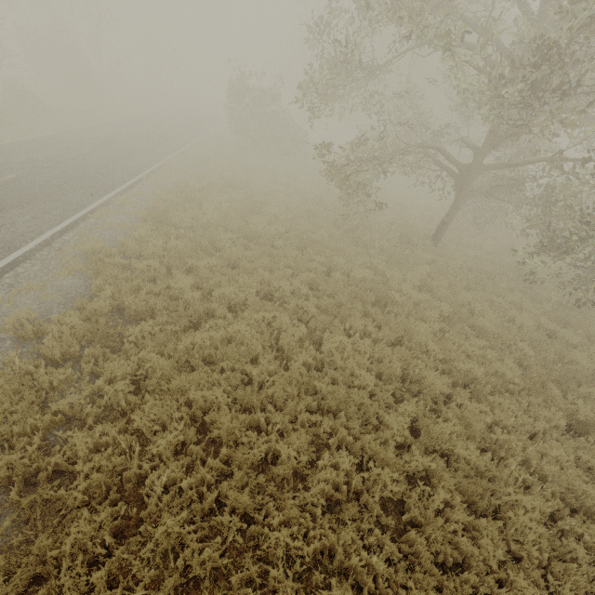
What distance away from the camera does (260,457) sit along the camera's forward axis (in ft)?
16.2

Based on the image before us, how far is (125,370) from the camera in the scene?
559 centimetres

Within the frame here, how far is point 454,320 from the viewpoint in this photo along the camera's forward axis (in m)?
9.08

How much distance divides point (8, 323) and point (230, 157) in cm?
1908

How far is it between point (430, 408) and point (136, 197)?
540 inches

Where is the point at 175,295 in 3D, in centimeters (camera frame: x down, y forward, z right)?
(-6, 796, -327)

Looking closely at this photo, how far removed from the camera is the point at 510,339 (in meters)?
9.03

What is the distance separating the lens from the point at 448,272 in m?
11.6

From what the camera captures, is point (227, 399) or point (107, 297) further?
point (107, 297)

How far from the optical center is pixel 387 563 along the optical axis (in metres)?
4.07

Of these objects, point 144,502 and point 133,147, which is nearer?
point 144,502

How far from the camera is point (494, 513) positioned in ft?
16.6

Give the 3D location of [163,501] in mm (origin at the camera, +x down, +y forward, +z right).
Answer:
(2846, 4148, -1873)

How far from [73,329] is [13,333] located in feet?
5.30

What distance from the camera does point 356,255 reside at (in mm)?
11891

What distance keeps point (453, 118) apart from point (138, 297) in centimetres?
3037

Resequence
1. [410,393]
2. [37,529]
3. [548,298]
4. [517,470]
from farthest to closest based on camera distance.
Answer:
[548,298] > [410,393] > [517,470] > [37,529]

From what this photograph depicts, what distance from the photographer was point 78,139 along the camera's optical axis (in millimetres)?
17828

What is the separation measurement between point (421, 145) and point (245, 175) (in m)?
9.54

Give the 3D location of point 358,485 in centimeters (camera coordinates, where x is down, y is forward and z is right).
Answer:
(305, 481, 99)

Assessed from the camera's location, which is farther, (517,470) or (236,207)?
(236,207)

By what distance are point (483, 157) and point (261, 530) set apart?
46.7 feet

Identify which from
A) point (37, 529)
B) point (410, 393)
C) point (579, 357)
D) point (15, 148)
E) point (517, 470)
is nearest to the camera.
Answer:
point (37, 529)
